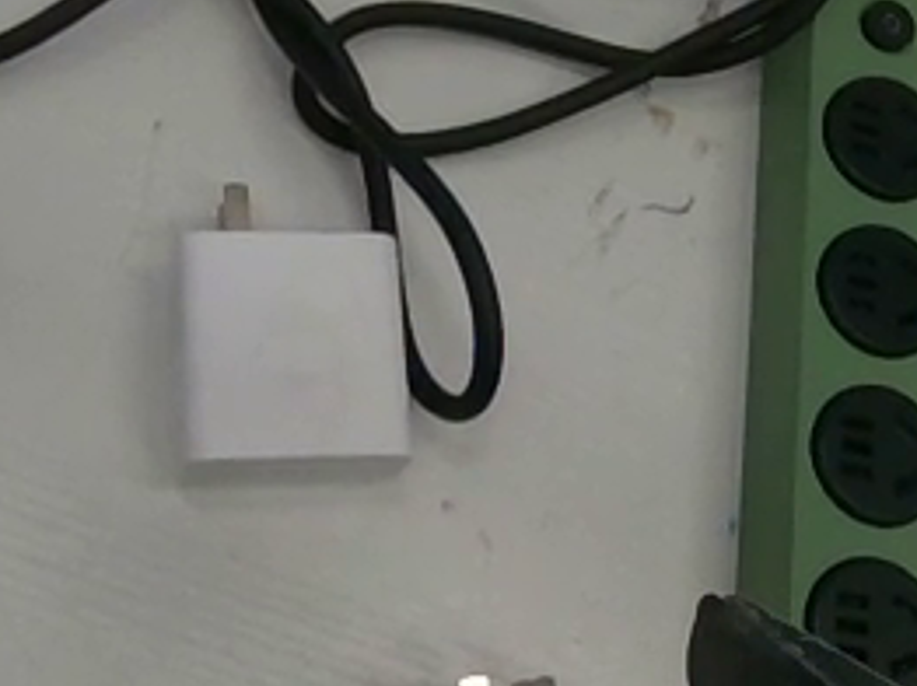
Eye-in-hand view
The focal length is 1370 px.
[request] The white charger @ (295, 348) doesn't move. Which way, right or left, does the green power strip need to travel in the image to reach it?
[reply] left
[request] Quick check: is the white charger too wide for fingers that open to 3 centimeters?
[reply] yes
